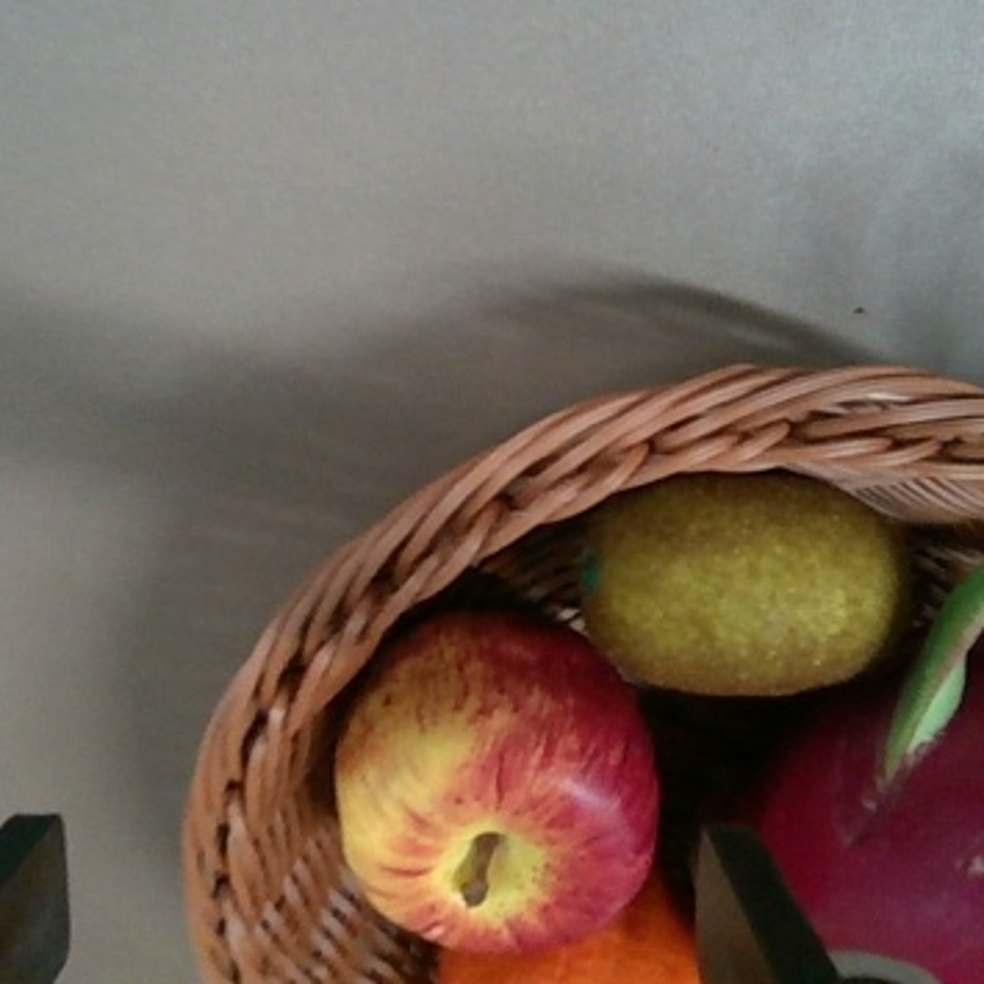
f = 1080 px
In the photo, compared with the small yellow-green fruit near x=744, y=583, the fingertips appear lower.
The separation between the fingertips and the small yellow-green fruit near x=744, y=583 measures 3.4 in.
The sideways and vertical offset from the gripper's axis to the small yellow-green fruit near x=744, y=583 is 2.6 in to the right and 1.6 in up.
